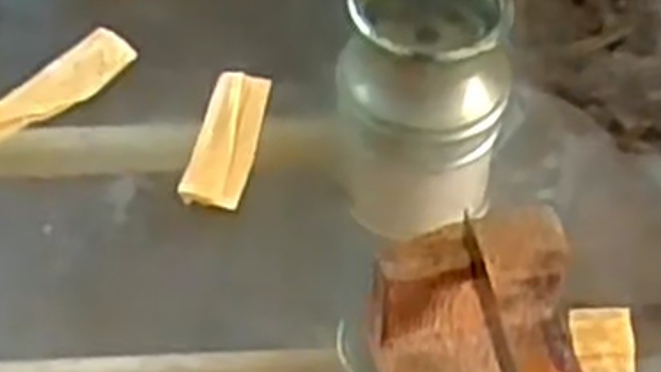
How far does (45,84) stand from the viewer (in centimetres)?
47.4

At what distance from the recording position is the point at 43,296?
2.939 ft

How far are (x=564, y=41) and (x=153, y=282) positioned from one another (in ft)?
1.26

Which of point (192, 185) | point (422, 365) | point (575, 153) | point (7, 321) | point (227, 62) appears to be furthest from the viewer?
point (7, 321)

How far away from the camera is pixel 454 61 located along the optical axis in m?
0.50

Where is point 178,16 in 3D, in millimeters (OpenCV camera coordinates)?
(-64, -71, 509)

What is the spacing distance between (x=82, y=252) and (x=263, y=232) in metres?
0.14

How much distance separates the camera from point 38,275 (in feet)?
2.92

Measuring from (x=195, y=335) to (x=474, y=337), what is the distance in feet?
1.85

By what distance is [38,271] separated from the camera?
0.89m

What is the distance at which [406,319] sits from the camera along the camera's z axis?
1.232ft

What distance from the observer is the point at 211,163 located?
17.85 inches

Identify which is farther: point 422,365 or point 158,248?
point 158,248

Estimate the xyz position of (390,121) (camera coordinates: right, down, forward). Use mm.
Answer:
(27, -29, 526)

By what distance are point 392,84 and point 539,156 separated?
291 mm

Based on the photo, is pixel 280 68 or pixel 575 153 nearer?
pixel 280 68

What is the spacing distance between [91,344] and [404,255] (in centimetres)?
59.1

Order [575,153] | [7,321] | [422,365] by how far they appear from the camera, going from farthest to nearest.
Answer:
[7,321], [575,153], [422,365]

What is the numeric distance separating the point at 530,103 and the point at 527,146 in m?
0.03

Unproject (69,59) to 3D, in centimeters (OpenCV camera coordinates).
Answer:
(-10.3, -5.0, 48.1)

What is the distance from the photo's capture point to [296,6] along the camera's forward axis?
0.51 meters

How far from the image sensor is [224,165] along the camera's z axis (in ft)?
1.49

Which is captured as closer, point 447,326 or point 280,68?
point 447,326
